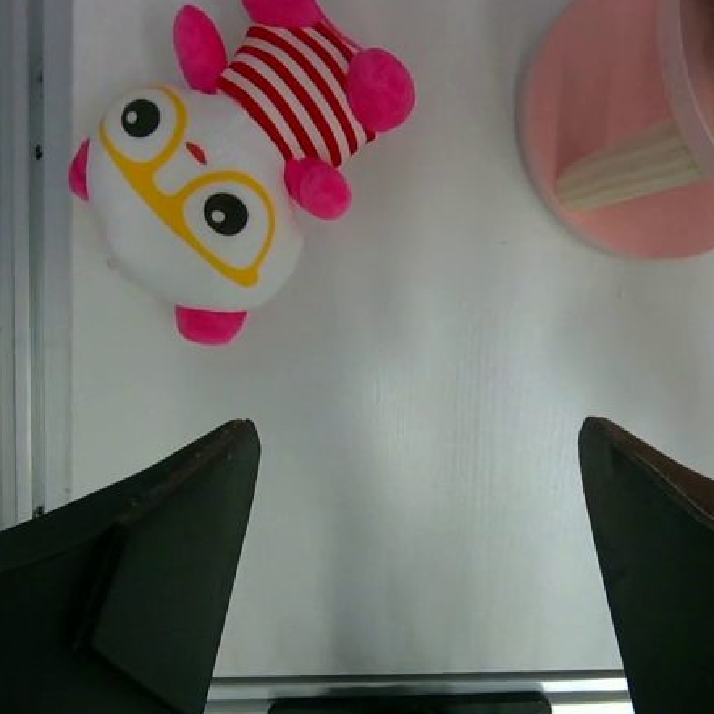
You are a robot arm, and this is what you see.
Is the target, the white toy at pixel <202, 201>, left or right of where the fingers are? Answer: left
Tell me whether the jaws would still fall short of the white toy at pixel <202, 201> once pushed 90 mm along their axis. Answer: yes
